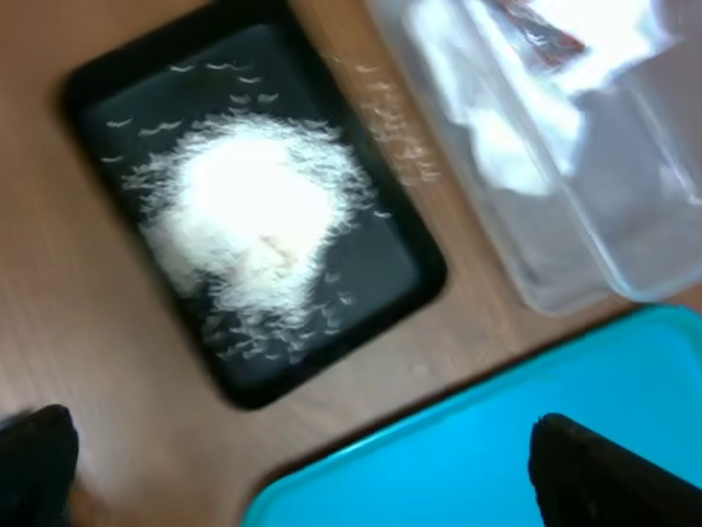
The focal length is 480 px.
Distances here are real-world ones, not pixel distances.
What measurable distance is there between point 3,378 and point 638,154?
0.534m

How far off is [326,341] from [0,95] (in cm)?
31.1

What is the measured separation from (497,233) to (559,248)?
0.051 meters

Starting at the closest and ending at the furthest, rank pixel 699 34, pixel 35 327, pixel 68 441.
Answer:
pixel 68 441
pixel 35 327
pixel 699 34

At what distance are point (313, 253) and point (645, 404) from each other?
298 millimetres

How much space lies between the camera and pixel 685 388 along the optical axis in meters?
0.416

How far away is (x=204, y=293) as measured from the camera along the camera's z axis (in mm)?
348

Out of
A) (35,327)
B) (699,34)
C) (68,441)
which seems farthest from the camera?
(699,34)

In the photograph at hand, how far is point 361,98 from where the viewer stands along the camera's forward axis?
0.387m

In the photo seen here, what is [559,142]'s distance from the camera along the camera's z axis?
14.32 inches

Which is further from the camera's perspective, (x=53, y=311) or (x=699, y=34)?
(x=699, y=34)

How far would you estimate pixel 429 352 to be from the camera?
1.244 feet

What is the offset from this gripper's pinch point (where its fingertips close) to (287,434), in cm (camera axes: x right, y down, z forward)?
(-3.8, 9.4, 25.9)

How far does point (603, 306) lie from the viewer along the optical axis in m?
0.411

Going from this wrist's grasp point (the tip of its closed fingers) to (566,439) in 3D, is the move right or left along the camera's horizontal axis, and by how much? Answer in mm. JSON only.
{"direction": "right", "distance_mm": 48}

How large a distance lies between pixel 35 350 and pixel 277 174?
221 millimetres

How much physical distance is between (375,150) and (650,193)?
0.779 feet

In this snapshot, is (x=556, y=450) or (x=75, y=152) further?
(x=75, y=152)

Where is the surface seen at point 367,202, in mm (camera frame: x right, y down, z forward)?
(12, -48, 378)

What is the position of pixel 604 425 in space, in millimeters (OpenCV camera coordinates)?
(203, 130, 400)

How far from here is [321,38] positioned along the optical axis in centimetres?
38.5

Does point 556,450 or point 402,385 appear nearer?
point 556,450

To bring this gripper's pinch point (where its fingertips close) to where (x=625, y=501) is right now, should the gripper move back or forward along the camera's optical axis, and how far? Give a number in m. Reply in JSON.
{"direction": "back", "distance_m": 0.022}

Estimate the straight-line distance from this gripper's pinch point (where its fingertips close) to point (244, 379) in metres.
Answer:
0.270

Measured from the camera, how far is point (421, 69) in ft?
1.269

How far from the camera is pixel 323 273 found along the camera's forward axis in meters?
0.367

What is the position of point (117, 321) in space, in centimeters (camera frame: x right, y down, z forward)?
(-17.3, 4.3, 33.6)
